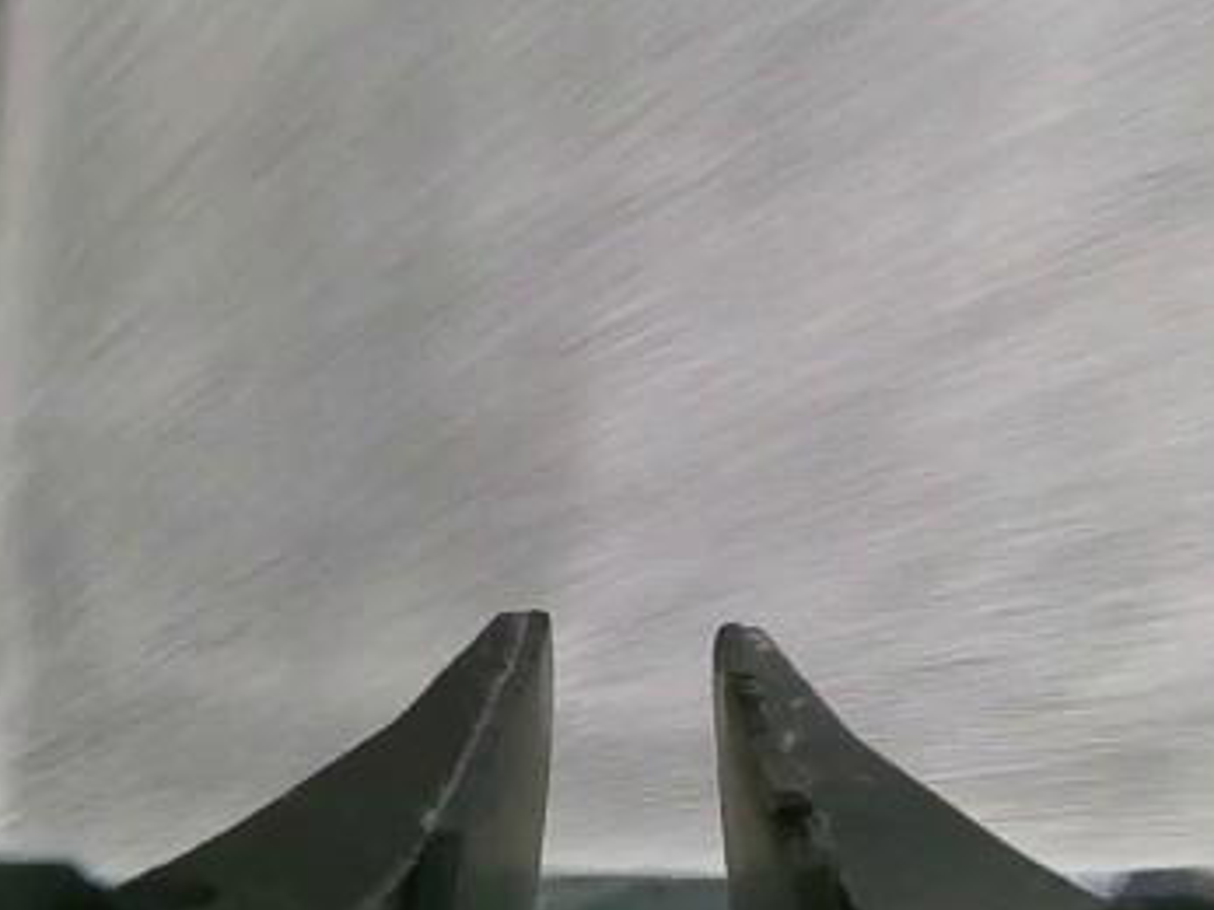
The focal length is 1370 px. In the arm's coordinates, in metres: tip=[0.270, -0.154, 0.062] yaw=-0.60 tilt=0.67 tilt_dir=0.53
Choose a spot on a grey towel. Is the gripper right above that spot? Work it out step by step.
Grey towel: at (1037, 173)
Going straight down, the gripper lands at: (510, 515)
Offset right in the picture ~ 0.084 m
Offset up in the picture ~ 0.050 m
Picture right, in the arm's axes = (cos(yaw), sin(yaw)) = (cos(-0.60), sin(-0.60)) = (0.825, -0.565)
Picture up, in the arm's axes = (-sin(yaw), cos(yaw)) = (0.565, 0.825)
Move = offset right * picture right + offset up * picture up = 0.084 * (0.825, -0.565) + 0.050 * (0.565, 0.825) = (0.098, -0.006) m
Goal = tip + move = (0.270, -0.154) + (0.098, -0.006) = (0.368, -0.160) m
Distance to move = sqrt(0.098**2 + (-0.006)**2) = 0.098 m
Lined up (within 0.02 m)? 0.098 >= 0.02, so no
